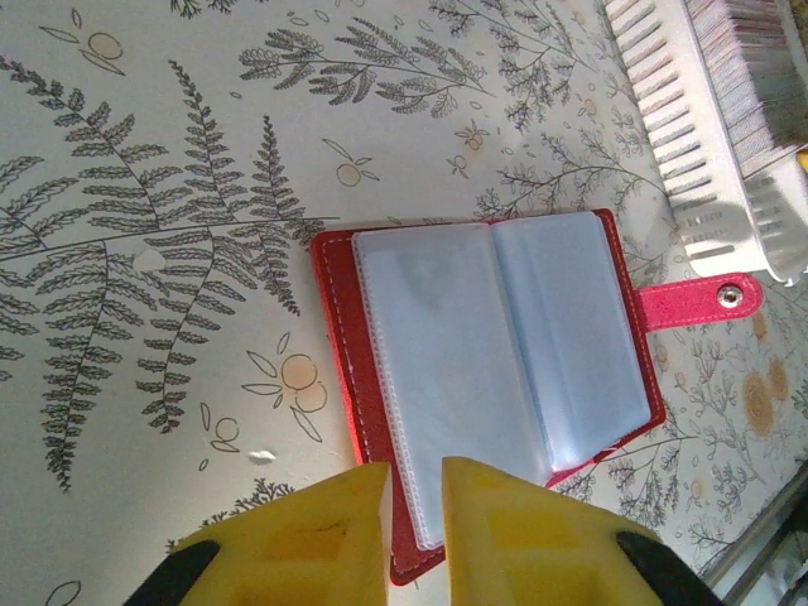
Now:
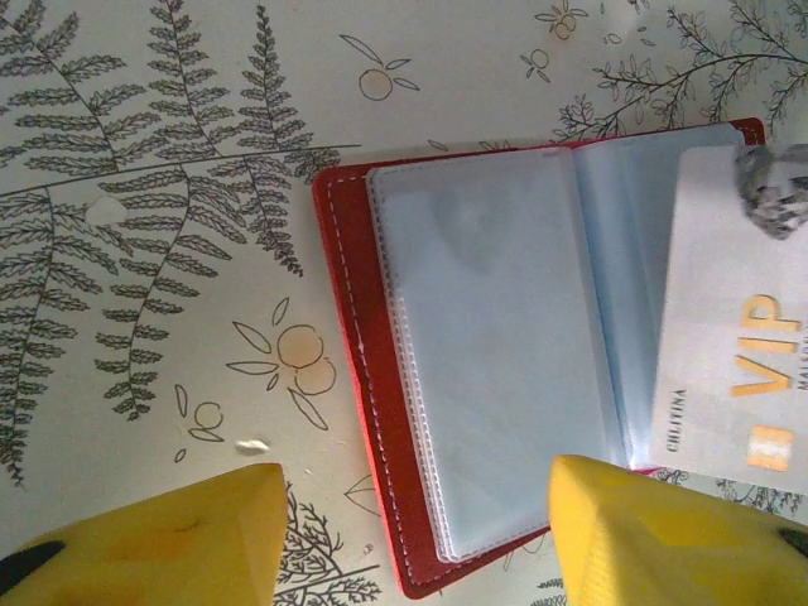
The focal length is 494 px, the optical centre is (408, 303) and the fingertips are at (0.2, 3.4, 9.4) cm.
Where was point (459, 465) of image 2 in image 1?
[428, 463]
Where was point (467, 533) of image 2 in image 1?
[438, 523]
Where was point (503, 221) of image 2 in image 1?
[448, 274]
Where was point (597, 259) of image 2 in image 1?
[515, 305]
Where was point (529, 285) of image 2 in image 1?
[470, 323]
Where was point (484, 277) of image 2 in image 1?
[437, 315]
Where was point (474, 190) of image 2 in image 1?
[426, 250]
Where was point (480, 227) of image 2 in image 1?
[432, 278]
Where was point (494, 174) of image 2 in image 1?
[440, 240]
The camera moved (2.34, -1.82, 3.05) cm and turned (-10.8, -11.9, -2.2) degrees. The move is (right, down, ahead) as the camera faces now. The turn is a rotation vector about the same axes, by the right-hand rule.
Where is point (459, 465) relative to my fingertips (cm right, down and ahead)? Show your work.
Same point in image 1: (428, 463)
Lens distortion: small
With the camera's turn undone = (428, 463) rotated by (10.8, 11.9, 2.2) degrees = (526, 370)
Parallax in y = 370 − 465 = -95 px
Pixels from centre = 370 − 303 = 67 px
Depth = (focal length × move down − pixels from centre × move ahead) ÷ parallax = (494 × (-1.82) − 67 × 3.05) ÷ (-95) = (-899.08 − 204.35) ÷ (-95) = -1103.43 ÷ (-95) = 11.6 cm
Right of the camera = (x − centre x) × depth ÷ focal length = (459 − 408) × 11.6 ÷ 494 = 1.2 cm
Down from the camera = (y − centre y) × depth ÷ focal length = (465 − 303) × 11.6 ÷ 494 = 3.8 cm
Offset = (right, down, depth) − fingertips = (1.2, 3.8, 11.6) − (0.2, 3.4, 9.4) = (1.0, 0.4, 2.2) cm
Would closing now pinch that exact spot? no
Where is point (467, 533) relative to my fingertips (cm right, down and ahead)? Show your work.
Same point in image 1: (438, 523)
Lens distortion: small
With the camera's turn undone = (438, 523) rotated by (10.8, 11.9, 2.2) degrees = (532, 427)
Parallax in y = 427 − 533 = -106 px
Pixels from centre = 427 − 303 = 124 px
Depth = (focal length × move down − pixels from centre × move ahead) ÷ parallax = (494 × (-1.82) − 124 × 3.05) ÷ (-106) = (-899.08 − 378.2) ÷ (-106) = -1277.28 ÷ (-106) = 12.0 cm
Right of the camera = (x − centre x) × depth ÷ focal length = (467 − 408) × 12.0 ÷ 494 = 1.4 cm
Down from the camera = (y − centre y) × depth ÷ focal length = (533 − 303) × 12.0 ÷ 494 = 5.6 cm
Offset = (right, down, depth) − fingertips = (1.4, 5.6, 12.0) − (0.2, 3.4, 9.4) = (1.2, 2.2, 2.6) cm
Would closing now pinch that exact spot? no
